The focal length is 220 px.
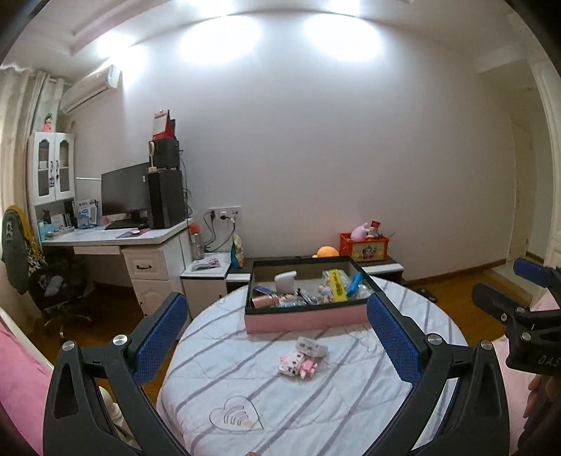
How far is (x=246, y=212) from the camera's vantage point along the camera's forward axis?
1566mm

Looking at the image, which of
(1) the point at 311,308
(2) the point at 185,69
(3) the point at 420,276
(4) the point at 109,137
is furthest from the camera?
(3) the point at 420,276

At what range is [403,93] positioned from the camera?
132.4 cm

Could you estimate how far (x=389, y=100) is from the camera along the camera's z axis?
4.427ft

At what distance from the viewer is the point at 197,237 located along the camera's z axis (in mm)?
1480

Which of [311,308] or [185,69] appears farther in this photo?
[185,69]

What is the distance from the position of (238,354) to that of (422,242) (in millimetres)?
1916

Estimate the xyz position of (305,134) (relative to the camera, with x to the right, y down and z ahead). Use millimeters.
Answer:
(222, -689, 1437)

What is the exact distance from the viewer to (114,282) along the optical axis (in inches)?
69.30

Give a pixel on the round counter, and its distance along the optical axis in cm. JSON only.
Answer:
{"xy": [316, 414], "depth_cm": 19.9}

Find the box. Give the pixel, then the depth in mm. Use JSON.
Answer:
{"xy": [305, 317], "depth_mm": 378}

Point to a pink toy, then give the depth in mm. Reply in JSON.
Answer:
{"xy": [298, 365], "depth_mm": 274}

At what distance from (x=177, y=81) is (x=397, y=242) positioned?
7.443ft

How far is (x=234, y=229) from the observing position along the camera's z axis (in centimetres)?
157.0

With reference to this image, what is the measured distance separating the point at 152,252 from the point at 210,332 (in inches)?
34.82

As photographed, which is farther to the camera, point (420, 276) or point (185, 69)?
point (420, 276)

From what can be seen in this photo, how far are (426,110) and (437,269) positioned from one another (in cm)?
152.5

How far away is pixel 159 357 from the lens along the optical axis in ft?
0.231

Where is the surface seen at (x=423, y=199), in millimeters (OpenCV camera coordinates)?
(1288, -273, 1538)

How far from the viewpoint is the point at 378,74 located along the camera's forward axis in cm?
129.5

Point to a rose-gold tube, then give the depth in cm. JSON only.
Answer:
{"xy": [265, 301], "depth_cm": 41.9}
